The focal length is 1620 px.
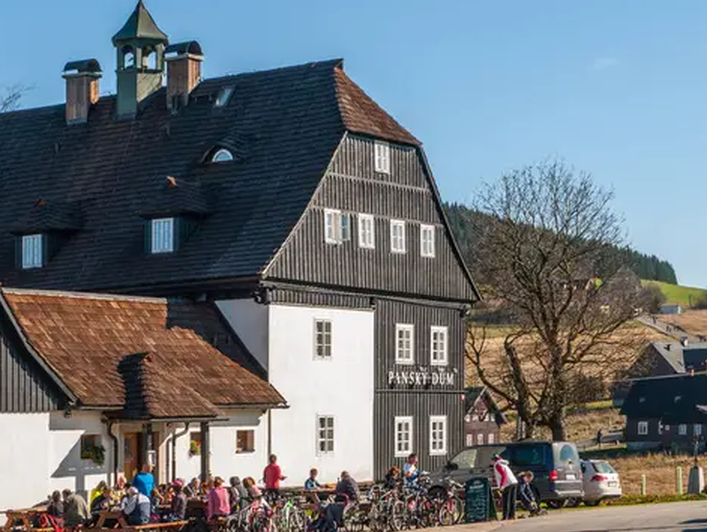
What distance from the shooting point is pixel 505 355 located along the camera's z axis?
7167 centimetres

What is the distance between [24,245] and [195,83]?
312 inches

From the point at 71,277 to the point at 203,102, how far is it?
7.55 meters

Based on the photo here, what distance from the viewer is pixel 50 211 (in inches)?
2016

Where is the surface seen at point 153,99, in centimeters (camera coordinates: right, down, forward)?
(-671, -557, 5442)

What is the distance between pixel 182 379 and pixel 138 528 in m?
9.62

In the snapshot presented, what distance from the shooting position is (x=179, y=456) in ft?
135

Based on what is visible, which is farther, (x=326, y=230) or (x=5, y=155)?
(x=5, y=155)

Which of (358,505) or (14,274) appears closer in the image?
(358,505)

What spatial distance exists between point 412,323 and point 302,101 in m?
7.74

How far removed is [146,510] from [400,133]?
69.3 ft

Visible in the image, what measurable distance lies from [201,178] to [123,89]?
6798 mm

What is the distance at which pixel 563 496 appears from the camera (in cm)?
4206

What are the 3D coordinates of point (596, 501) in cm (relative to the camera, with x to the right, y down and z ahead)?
(689, 666, 4624)

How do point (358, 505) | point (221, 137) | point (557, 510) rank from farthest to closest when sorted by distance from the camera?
point (221, 137) > point (557, 510) > point (358, 505)

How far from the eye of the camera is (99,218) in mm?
51011

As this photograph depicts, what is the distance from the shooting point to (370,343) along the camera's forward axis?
48933 mm

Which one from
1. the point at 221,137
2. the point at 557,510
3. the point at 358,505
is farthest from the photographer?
the point at 221,137

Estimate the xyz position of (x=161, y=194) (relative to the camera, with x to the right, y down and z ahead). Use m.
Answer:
(-5.79, -2.15, 48.84)

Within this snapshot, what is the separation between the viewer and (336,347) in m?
47.6

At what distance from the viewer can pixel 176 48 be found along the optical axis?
53.7 meters

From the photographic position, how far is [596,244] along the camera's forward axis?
68565mm
